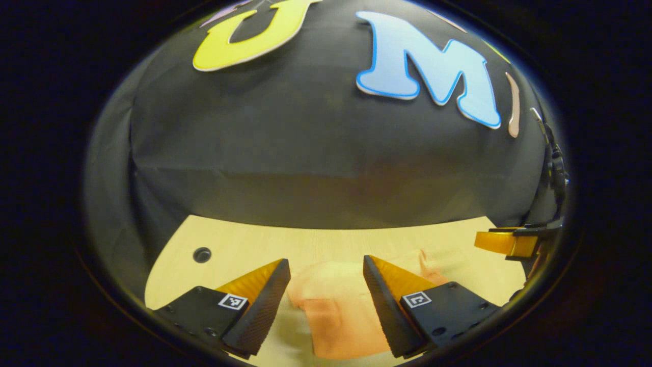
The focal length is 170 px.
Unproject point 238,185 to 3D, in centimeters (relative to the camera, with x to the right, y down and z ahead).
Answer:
(-22.7, -1.0, 35.4)

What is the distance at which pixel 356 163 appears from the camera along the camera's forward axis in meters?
0.335

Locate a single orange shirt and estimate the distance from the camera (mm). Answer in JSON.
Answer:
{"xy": [338, 300], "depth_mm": 241}

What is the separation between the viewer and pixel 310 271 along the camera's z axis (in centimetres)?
30.8

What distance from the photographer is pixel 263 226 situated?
41.4 cm

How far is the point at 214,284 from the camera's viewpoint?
8.84 inches

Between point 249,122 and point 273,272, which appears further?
point 249,122

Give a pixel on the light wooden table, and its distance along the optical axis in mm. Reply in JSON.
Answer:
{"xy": [244, 244], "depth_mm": 348}

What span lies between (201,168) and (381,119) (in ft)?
1.492

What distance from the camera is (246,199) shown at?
1.231 feet

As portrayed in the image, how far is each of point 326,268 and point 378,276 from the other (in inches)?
10.08

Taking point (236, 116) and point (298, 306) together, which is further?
point (236, 116)

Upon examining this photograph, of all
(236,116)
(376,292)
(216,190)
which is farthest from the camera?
(216,190)

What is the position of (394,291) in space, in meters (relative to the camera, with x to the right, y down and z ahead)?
(0.039, 0.072, 0.075)

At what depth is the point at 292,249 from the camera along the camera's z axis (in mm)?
358

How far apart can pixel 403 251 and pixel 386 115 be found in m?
0.366

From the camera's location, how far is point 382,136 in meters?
0.301

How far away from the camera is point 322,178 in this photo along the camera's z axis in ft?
1.157

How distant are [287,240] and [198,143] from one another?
0.366 meters
